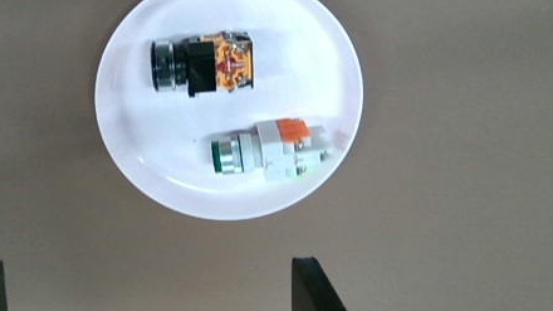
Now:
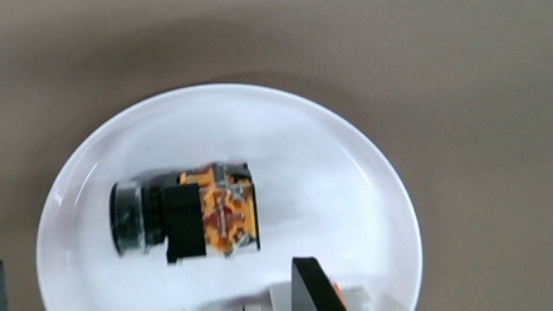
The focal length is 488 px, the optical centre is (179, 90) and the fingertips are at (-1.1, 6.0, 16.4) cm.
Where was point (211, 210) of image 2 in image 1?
[221, 59]
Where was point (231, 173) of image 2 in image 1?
[236, 35]
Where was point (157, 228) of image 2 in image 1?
[183, 72]
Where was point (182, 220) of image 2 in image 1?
[201, 66]
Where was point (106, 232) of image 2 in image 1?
[147, 75]
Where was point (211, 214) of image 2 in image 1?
[221, 62]
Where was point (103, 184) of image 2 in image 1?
[144, 43]
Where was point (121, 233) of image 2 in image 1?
[159, 74]
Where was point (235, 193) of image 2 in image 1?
[238, 47]
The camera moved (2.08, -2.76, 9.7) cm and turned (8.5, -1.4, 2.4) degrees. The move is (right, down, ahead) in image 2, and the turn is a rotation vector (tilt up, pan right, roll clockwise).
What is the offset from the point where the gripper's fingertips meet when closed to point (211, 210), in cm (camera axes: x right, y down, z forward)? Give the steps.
In image 1: (221, 59)
Lens distortion: small
Corrected for the turn = (221, 59) rotated by (-8.5, 1.4, -2.4) degrees = (233, 130)
Parallax in y = 130 - 210 = -80 px
Pixels from centre = 130 - 90 = 40 px
Depth = (focal length * move down - pixels from centre * move ahead) / parallax = (488 * (-2.76) - 40 * 9.7) / (-80) = (-1346.88 - 388) / (-80) = -1734.88 / (-80) = 21.7 cm
Right of the camera = (x - centre x) * depth / focal length = (211 - 179) * 21.7 / 488 = 1.4 cm
Down from the camera = (y - centre y) * depth / focal length = (210 - 90) * 21.7 / 488 = 5.3 cm
From the fingertips = (right, down, depth) - fingertips = (1.4, 5.3, 21.7) - (-1.1, 6.0, 16.4) = (2.5, -0.7, 5.3) cm
Would closing now pinch that exact spot? no
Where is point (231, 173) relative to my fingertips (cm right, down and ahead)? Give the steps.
In image 1: (236, 35)
Lens distortion: small
Corrected for the turn = (236, 35) rotated by (-8.5, 1.4, -2.4) degrees = (247, 105)
Parallax in y = 105 - 173 = -68 px
Pixels from centre = 105 - 90 = 15 px
Depth = (focal length * move down - pixels from centre * move ahead) / parallax = (488 * (-2.76) - 15 * 9.7) / (-68) = (-1346.88 - 145.5) / (-68) = -1492.38 / (-68) = 21.9 cm
Right of the camera = (x - centre x) * depth / focal length = (231 - 179) * 21.9 / 488 = 2.3 cm
Down from the camera = (y - centre y) * depth / focal length = (173 - 90) * 21.9 / 488 = 3.7 cm
From the fingertips = (right, down, depth) - fingertips = (2.3, 3.7, 21.9) - (-1.1, 6.0, 16.4) = (3.4, -2.3, 5.5) cm
Would closing now pinch that exact spot? no
